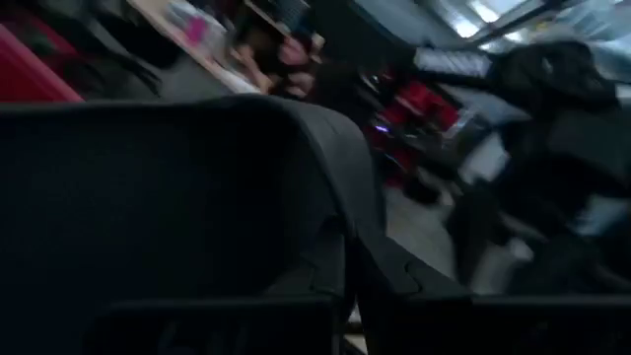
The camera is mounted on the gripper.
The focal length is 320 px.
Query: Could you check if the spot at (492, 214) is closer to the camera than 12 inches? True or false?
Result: True.
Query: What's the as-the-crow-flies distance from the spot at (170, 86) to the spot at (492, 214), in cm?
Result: 308.8 centimetres.
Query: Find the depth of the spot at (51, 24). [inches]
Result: 82.5 inches.
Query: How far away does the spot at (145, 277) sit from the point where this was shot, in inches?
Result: 5.7 inches.
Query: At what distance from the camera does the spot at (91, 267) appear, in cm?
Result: 14.3 centimetres.
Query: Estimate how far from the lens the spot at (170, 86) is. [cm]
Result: 282.8 centimetres.
